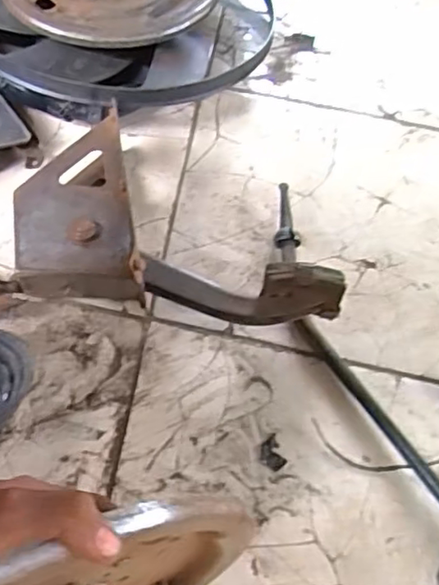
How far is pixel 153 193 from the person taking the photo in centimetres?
77.8

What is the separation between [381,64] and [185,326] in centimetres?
49.7

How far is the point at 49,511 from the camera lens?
289 millimetres

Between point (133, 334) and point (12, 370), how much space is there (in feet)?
0.476

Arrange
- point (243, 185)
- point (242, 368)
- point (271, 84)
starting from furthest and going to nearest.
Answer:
point (271, 84)
point (243, 185)
point (242, 368)

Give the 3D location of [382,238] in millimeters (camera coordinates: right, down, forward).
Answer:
(197, -68, 782)

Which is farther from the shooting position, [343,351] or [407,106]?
[407,106]

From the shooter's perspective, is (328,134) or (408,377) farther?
(328,134)

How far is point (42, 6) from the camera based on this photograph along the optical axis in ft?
2.464

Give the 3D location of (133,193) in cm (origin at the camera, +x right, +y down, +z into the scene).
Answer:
(-11.1, -12.8, 77.8)

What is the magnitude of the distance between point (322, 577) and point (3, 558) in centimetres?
39.3

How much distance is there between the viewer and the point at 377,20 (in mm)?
938

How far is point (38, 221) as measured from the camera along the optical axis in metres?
0.662

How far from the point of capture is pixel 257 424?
2.165ft

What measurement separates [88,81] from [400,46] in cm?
47.4

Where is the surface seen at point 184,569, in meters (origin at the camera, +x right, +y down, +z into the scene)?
(-0.028, 0.210, 0.481)

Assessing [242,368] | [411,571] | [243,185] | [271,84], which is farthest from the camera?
[271,84]

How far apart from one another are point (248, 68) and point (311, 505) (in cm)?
51.8

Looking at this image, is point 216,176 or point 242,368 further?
point 216,176

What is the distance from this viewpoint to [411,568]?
0.612 m

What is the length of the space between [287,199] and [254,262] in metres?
0.089

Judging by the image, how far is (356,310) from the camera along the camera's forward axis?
2.415 ft

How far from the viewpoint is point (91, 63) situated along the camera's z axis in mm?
761
